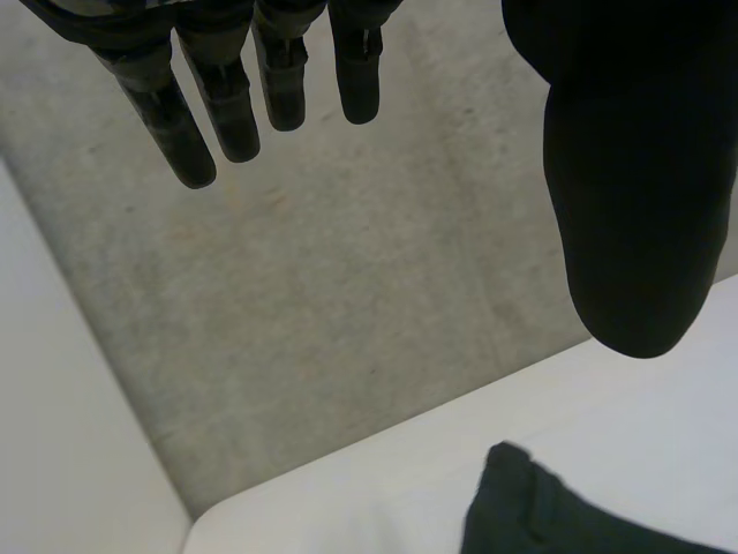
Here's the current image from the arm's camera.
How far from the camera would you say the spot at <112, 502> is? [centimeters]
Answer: 55.3 centimeters.
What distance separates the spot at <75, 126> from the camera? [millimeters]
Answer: 622 millimeters.
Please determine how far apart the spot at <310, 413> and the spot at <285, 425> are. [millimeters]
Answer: 44 millimeters.
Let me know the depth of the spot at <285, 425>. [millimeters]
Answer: 724 millimeters.
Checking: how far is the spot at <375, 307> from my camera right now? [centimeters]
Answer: 71.6 centimeters.
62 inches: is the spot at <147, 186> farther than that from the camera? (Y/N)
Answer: N.
